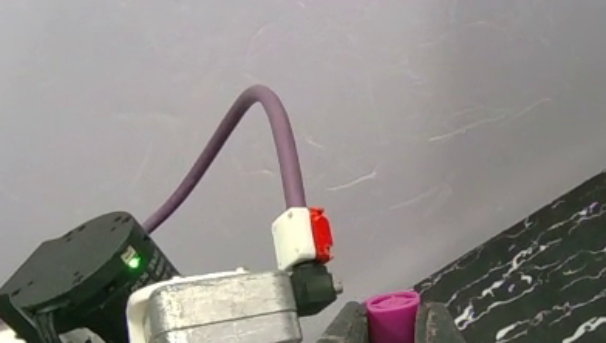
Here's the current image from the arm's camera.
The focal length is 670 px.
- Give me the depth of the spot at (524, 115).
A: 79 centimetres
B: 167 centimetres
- A
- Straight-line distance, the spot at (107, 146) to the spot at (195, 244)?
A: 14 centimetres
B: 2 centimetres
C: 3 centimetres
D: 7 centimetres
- A
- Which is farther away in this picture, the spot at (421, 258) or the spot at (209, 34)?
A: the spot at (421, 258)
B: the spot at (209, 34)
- A
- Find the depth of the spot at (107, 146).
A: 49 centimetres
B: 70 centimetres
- B
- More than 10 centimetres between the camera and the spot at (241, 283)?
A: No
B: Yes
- B
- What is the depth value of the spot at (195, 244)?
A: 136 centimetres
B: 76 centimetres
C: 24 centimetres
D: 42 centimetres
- B
